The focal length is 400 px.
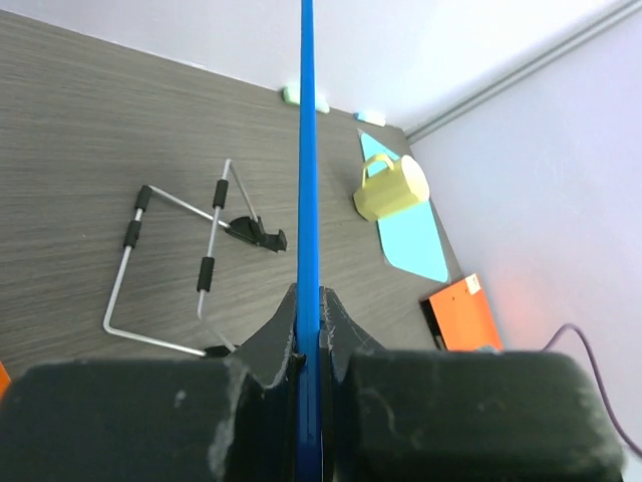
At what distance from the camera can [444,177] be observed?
3.332 feet

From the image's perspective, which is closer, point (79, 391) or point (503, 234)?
point (79, 391)

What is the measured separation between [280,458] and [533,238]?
978mm

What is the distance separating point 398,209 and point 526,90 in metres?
0.491

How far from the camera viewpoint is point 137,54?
1.516ft

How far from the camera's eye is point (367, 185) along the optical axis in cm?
66.7

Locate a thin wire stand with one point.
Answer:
(206, 271)

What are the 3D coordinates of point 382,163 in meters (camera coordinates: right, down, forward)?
(0.126, -0.166, 0.818)

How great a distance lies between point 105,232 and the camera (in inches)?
13.93

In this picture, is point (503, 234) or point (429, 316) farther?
point (503, 234)

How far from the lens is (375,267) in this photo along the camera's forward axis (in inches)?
26.75

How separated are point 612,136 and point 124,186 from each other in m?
0.905

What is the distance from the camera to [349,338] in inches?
3.65

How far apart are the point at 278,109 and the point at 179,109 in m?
0.199

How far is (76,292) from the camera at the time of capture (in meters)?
0.317

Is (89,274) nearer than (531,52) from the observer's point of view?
Yes

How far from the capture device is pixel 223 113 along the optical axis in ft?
1.753

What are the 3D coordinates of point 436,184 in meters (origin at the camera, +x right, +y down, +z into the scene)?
(0.301, -0.154, 1.030)
